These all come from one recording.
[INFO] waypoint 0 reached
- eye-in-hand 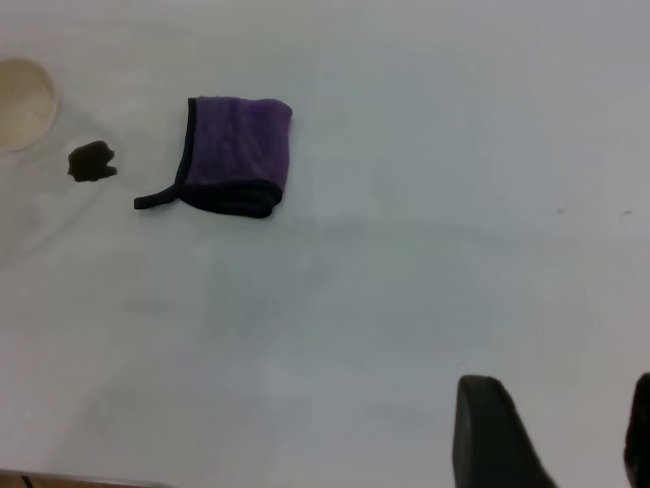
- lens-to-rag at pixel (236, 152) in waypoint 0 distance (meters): 0.56
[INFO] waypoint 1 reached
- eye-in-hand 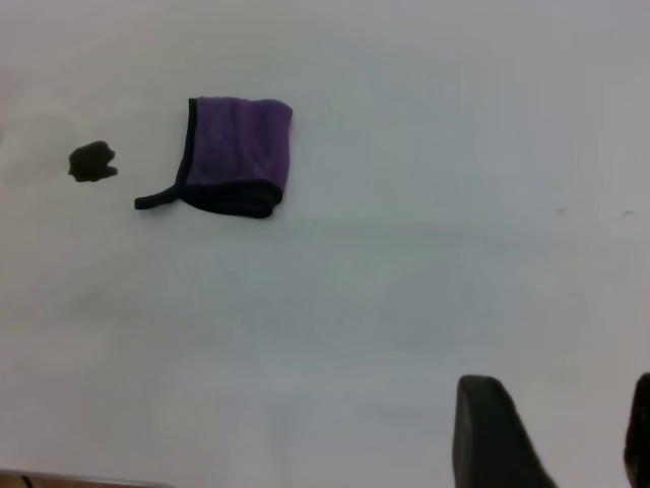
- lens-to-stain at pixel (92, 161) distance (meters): 0.59
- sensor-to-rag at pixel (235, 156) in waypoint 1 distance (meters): 0.56
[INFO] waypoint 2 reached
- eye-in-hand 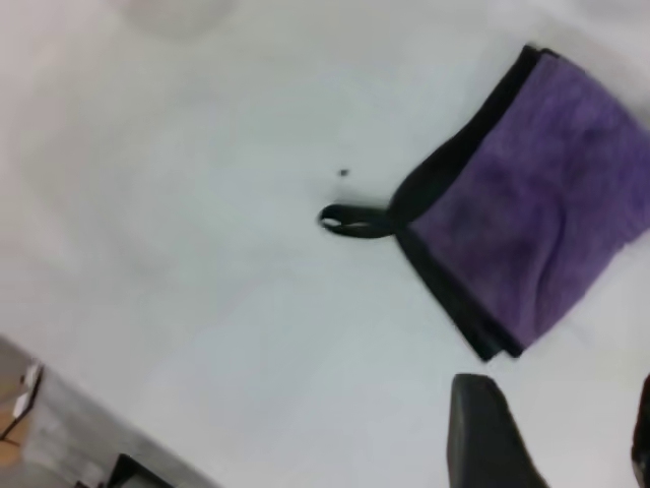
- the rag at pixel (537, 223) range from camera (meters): 0.28
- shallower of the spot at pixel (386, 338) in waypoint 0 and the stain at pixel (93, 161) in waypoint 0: spot at pixel (386, 338) in waypoint 0
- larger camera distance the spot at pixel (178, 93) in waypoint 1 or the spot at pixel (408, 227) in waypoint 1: spot at pixel (178, 93) in waypoint 1
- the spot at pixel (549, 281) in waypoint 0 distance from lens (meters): 0.52
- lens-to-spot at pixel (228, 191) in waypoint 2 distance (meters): 0.36
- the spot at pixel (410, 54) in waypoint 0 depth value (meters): 0.65
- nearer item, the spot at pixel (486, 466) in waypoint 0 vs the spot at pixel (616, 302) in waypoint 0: spot at pixel (486, 466) in waypoint 0
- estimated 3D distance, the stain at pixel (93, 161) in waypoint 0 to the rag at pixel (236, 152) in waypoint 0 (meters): 0.14
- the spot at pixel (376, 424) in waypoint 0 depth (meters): 0.46
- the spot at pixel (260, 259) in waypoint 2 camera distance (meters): 0.36
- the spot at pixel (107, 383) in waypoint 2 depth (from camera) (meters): 0.44
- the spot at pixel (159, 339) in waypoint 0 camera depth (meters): 0.50
